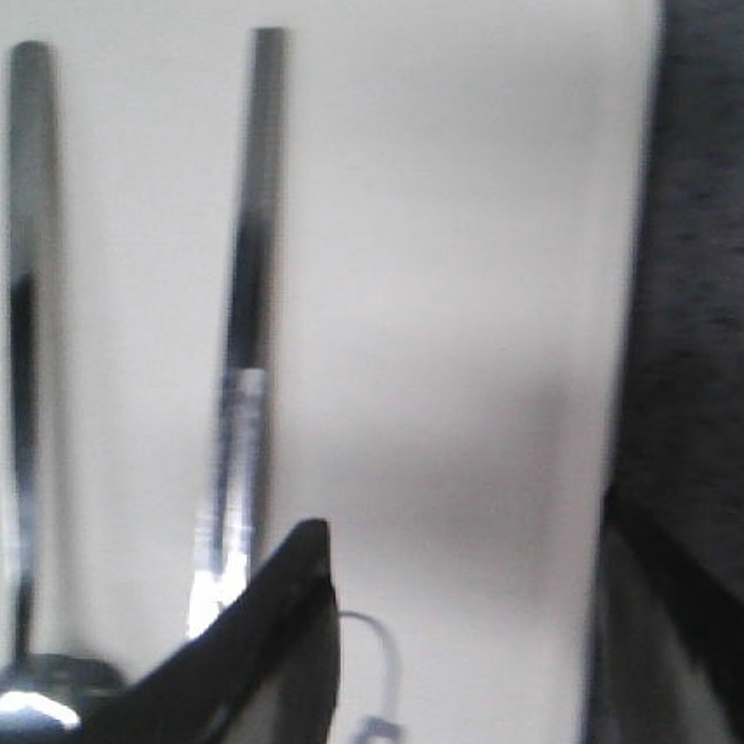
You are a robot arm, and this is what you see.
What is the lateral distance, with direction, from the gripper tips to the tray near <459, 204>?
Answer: Left by 0.1 in.
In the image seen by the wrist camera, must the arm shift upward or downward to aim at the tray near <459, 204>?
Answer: Up.
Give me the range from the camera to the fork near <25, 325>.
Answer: About 7.5 in.
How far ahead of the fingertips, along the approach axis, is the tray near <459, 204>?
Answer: About 3.5 in.
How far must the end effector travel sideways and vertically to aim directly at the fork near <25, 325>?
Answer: Left by 3.9 in, up by 0.3 in.
